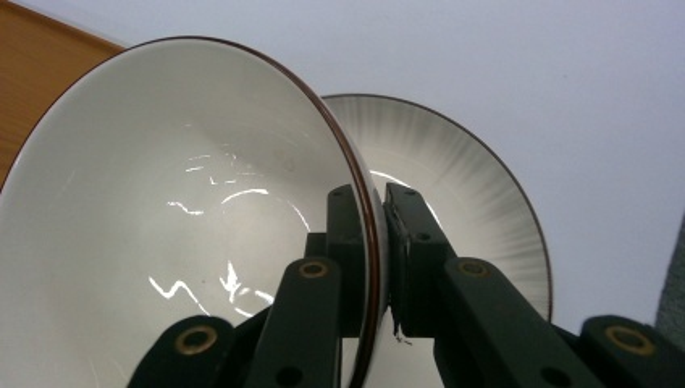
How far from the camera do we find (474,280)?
6.7 cm

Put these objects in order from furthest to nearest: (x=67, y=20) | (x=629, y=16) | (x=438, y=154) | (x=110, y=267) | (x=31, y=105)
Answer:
(x=67, y=20) > (x=31, y=105) > (x=629, y=16) > (x=438, y=154) > (x=110, y=267)

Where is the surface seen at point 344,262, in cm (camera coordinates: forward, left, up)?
(7.7, -0.1, -1.5)

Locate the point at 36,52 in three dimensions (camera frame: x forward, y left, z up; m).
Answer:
(0.263, 0.230, 0.106)

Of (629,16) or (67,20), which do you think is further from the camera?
(67,20)

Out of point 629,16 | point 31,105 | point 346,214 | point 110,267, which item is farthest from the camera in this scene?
point 31,105

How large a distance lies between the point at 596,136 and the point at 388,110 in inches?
4.72

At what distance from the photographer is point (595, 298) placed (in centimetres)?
17.4

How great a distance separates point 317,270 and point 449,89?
0.587 ft

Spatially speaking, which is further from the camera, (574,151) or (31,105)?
(31,105)

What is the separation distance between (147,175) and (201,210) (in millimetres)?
28

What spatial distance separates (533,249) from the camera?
157 mm

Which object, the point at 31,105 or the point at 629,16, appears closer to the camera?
the point at 629,16

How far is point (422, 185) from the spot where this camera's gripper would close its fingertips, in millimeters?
87

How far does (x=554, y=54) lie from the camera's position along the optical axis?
0.213 metres

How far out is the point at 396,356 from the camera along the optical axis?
0.170 m

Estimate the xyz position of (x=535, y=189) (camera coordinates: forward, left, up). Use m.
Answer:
(0.193, -0.107, 0.002)

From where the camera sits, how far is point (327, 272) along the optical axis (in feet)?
0.229

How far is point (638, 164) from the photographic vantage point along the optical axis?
190 millimetres

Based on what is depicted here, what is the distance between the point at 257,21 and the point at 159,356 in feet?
0.813

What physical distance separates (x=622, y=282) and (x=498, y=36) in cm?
15.7

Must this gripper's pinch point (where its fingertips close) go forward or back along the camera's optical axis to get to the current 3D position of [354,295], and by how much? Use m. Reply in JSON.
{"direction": "back", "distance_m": 0.036}

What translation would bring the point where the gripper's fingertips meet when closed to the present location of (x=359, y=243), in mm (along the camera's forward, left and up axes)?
(-35, 5, -4)

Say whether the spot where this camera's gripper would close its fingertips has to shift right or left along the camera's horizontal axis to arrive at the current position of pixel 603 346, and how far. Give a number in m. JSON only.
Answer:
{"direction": "right", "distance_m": 0.031}

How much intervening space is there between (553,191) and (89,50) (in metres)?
0.325

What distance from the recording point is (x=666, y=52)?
8.07 inches

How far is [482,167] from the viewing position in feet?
0.570
